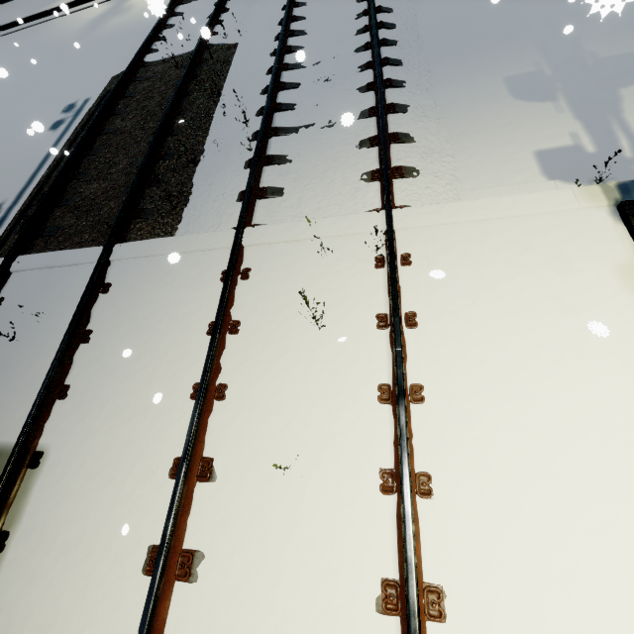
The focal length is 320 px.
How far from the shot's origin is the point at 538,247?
3.51 metres

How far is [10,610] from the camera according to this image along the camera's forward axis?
296 centimetres

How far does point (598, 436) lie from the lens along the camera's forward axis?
260 centimetres

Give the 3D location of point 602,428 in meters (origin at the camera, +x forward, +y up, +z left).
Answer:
(2.62, -0.92, -2.37)

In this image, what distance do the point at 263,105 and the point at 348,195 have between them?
11.3 ft

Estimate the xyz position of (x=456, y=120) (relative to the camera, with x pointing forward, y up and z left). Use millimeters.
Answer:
(5203, 3228, -2284)

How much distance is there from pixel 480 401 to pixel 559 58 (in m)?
6.26

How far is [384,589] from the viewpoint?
2414 mm

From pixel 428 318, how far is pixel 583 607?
2.40 m

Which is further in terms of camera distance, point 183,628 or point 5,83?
point 5,83

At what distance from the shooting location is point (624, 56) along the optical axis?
502 centimetres

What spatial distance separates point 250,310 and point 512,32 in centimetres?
731

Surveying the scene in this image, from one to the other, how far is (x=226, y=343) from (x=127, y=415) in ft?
4.54

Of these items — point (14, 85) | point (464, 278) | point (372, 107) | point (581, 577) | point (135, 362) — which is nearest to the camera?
point (581, 577)

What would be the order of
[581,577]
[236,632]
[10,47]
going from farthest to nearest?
1. [10,47]
2. [236,632]
3. [581,577]

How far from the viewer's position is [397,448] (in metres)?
2.86

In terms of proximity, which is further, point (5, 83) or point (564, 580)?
point (5, 83)

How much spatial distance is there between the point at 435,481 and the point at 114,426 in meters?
3.45

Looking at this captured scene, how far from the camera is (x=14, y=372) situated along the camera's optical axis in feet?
14.4

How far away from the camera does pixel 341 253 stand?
4.09 meters

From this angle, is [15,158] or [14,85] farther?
[14,85]

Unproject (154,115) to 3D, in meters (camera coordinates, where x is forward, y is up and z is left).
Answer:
(7.45, 4.74, 3.83)

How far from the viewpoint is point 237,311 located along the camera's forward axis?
13.1 feet
